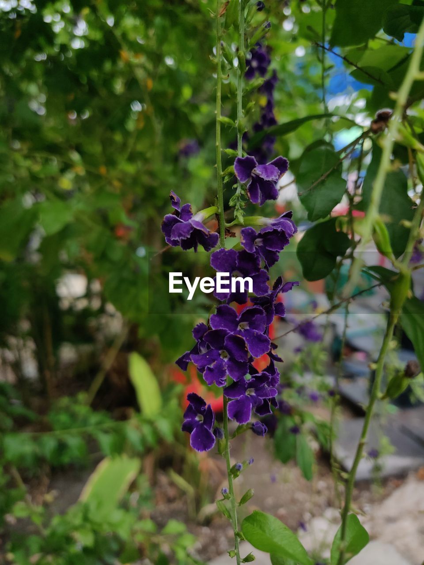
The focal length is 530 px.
**What's the depth of the green leaf at [391, 201] in this frame? Reply in plain English.**
Roughly 191 mm from the viewpoint.

**How far do you reckon point [259, 185] is from the flower cluster at [240, 336]? Reply in plain English.**
About 45 mm.

**Order point [58, 66] and the flower cluster at [240, 336] by distance to the camera: which is closest? Reply in plain English.**
The flower cluster at [240, 336], it seems.

**What distance separates point [249, 165] from the camera? Reply in plain English.**
It's 153 mm away.

**Quick one: depth of point [318, 272]? Reply in plain English.**
Approximately 205 mm.

**For this image, is point [259, 185] less than 95 mm away from the camera?**
nope

**how far away is point [58, 66] from the green leaf at [391, 201]
Reply in plain English.**
Estimated: 195 mm.

